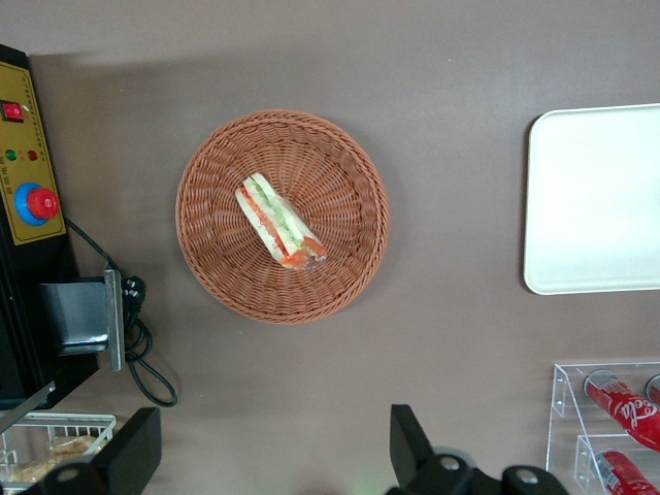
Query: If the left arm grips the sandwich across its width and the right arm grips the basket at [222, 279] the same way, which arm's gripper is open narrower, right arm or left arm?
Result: left arm
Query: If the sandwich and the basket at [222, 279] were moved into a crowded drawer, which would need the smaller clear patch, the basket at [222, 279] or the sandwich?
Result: the sandwich
